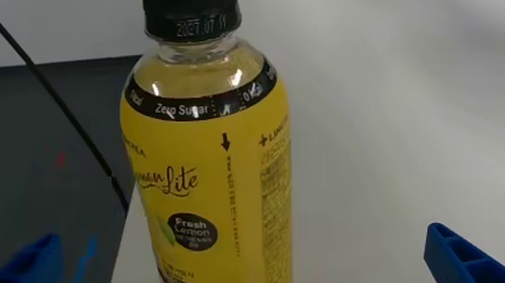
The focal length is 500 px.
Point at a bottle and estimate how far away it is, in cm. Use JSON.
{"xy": [208, 190], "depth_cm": 16.5}
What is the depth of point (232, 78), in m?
0.160
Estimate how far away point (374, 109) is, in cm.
43.7
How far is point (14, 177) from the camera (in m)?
1.488
